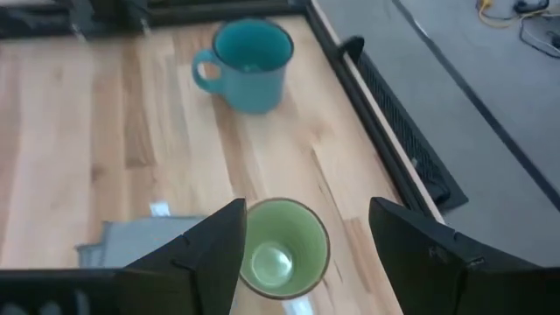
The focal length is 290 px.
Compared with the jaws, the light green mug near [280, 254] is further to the left in the image.
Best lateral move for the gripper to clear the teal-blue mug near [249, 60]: right.
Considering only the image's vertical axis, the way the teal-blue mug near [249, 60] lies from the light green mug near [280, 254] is up.
